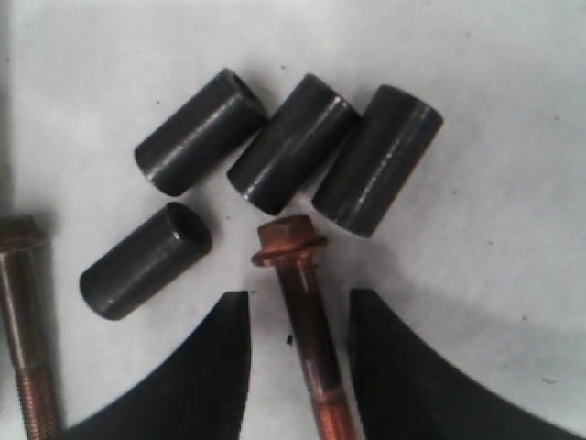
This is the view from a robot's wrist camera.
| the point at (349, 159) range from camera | 0.107m |
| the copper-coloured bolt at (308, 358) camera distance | 0.116m |
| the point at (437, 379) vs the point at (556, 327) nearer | the point at (437, 379) |
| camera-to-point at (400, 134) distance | 0.101m |
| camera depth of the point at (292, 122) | 0.107m |
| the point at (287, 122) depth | 0.108m |
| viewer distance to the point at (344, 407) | 0.116m |
